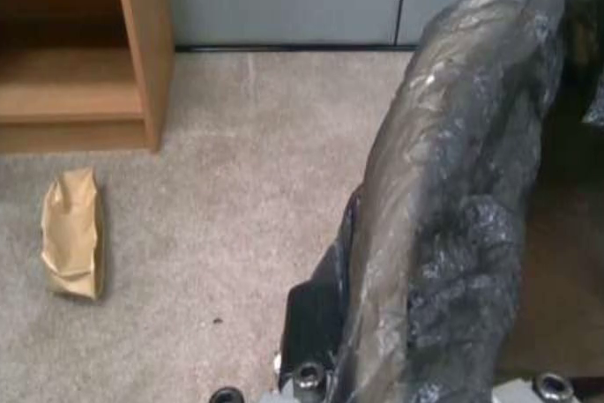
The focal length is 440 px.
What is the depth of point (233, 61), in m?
1.106
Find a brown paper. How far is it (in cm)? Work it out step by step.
Location: (72, 215)
Edge pixels: (72, 170), (72, 294)
Size in pixels = 294 - 170 = 124 px
Actual size ~ 19.4 cm
Depth = focal length * actual size / size in pixels = 440 * 19.4 / 124 = 68.8 cm
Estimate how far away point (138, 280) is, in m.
0.707
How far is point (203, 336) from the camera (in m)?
0.661
